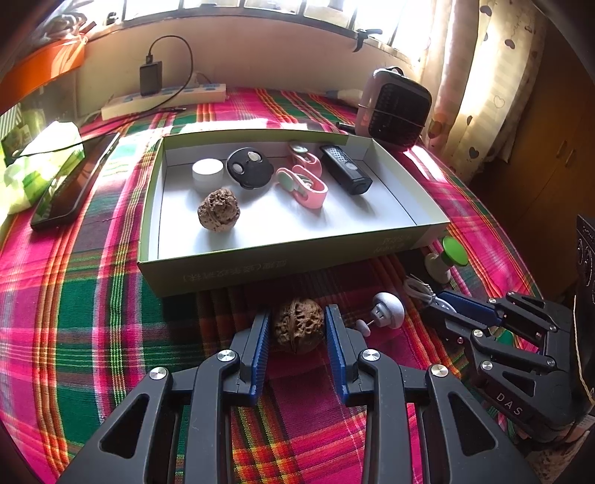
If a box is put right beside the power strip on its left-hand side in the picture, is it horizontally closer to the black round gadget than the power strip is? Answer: No
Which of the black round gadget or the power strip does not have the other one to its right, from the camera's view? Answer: The black round gadget
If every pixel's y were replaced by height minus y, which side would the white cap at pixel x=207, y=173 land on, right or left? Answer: Left
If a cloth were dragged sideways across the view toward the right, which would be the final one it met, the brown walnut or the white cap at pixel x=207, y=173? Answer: The brown walnut
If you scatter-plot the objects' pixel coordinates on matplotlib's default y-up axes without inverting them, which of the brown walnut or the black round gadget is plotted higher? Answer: The brown walnut
